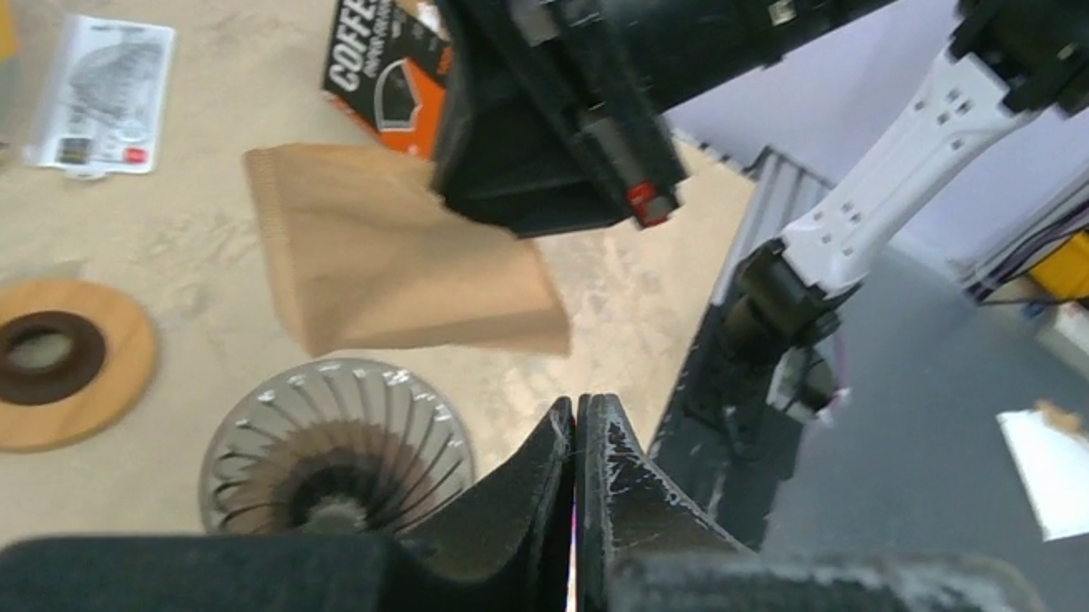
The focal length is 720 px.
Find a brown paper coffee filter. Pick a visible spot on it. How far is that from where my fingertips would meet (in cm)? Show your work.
Where the fingertips would meet: pixel (589, 409), depth ≈ 14.8 cm
Brown paper coffee filter: pixel (394, 276), depth ≈ 25.1 cm
Forward = object depth − fingertip depth = 25.1 − 14.8 = 10.3 cm
Right of the fingertips ≈ -7.4 cm
Down from the fingertips ≈ -2.9 cm
Straight-line distance = √(forward² + right² + down²) = √(10.3² + (-7.4)² + (-2.9)²) = 13.0 cm
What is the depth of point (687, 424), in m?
0.614
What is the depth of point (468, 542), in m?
0.075
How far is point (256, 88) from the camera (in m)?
0.648
